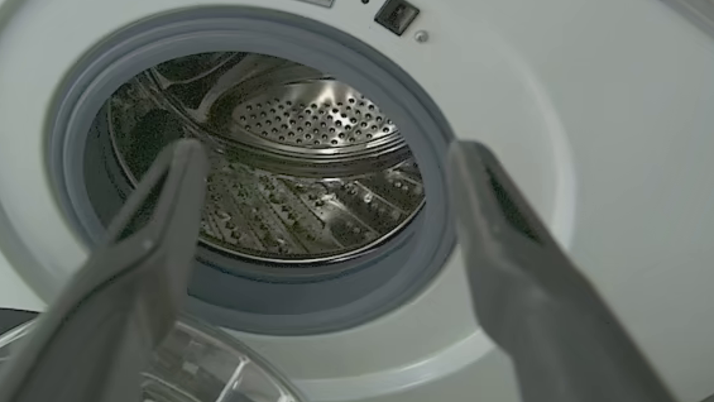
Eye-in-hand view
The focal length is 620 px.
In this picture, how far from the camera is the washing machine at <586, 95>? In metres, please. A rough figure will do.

About 0.41 metres

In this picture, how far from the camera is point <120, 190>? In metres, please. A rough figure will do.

About 0.56 metres

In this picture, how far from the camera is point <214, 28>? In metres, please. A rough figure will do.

About 0.41 metres

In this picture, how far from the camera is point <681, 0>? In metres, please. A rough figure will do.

About 0.38 metres

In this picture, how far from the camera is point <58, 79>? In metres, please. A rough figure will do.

About 0.45 metres

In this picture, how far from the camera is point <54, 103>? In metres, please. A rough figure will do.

About 0.46 metres

